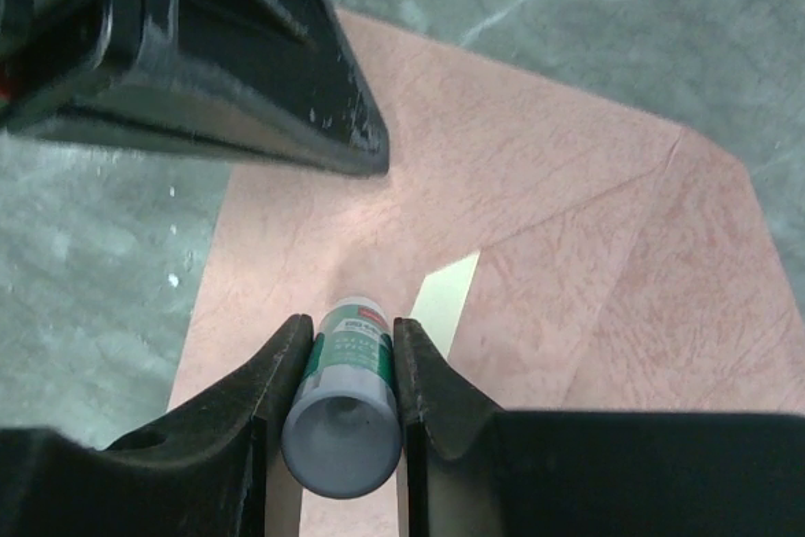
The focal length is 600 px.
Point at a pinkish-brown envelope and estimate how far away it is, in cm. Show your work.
Location: (628, 315)
Endpoints: (223, 208), (763, 222)
Span in the image = sqrt((763 - 223)^2 + (222 - 208)^2) = 540 px
True span ≈ 14.7 cm
Distance = focal length * true span / span in the image = 600 * 14.7 / 540 = 16.3 cm
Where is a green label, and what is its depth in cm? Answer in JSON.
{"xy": [354, 342], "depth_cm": 12.3}
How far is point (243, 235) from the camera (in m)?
0.167
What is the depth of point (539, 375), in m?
0.172
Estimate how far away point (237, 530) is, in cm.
7.0
